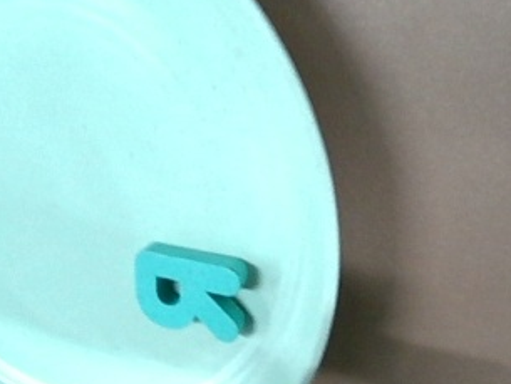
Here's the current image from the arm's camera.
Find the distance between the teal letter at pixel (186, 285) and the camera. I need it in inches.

It's roughly 7.6 in from the lens.

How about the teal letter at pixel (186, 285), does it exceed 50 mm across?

No.

